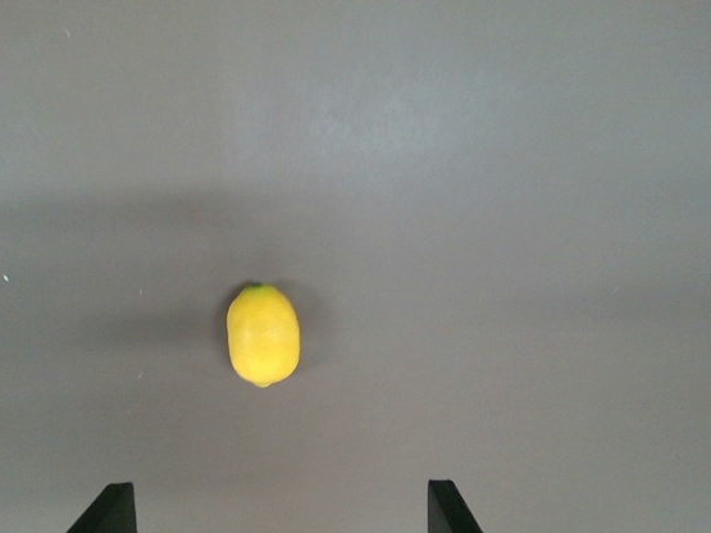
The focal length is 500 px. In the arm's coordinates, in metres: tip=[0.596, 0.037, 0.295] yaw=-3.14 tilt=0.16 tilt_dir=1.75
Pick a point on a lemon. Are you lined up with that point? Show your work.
Lemon: pixel (261, 319)
Spot straight below the gripper: (290, 288)
Offset right in the image: about -0.022 m
Offset up in the image: about -0.013 m
Image right, in the arm's axes = (cos(yaw), sin(yaw)) = (cos(-3.14), sin(-3.14)) = (-1.000, -0.002)
Image up, in the arm's axes = (-sin(yaw), cos(yaw)) = (0.002, -1.000)
Move = offset right * image right + offset up * image up = -0.022 * (-1.000, -0.002) + (-0.013) * (0.002, -1.000) = (0.022, 0.013) m
Target = tip + move = (0.596, 0.037) + (0.022, 0.013) = (0.618, 0.050) m
Distance to move = sqrt(0.022^2 + 0.013^2) = 0.026 m
Lined up (within 0.02 m)? 0.026 >= 0.02, so no
